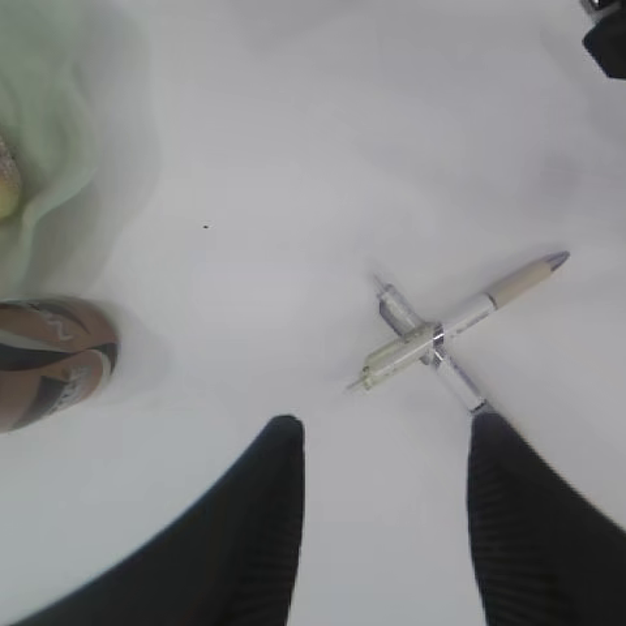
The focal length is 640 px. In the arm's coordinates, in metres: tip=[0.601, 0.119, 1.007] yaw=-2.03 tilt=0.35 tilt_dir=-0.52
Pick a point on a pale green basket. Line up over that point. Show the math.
Pale green basket: at (14, 44)
Going straight down, the gripper lands at: (369, 339)
Gap right in the picture: about -0.191 m
Gap up in the picture: about 0.158 m
Picture right, in the arm's axes = (cos(yaw), sin(yaw)) = (cos(-2.03), sin(-2.03)) = (-0.443, -0.896)
Picture up, in the arm's axes = (-sin(yaw), cos(yaw)) = (0.896, -0.443)
Move = gap right * picture right + gap up * picture up = -0.191 * (-0.443, -0.896) + 0.158 * (0.896, -0.443) = (0.226, 0.101) m
Target = tip + move = (0.601, 0.119) + (0.226, 0.101) = (0.827, 0.220) m
Length of the move = sqrt(0.226^2 + 0.101^2) = 0.248 m
Lined up before the move (within 0.02 m)? 0.248 >= 0.02, so no
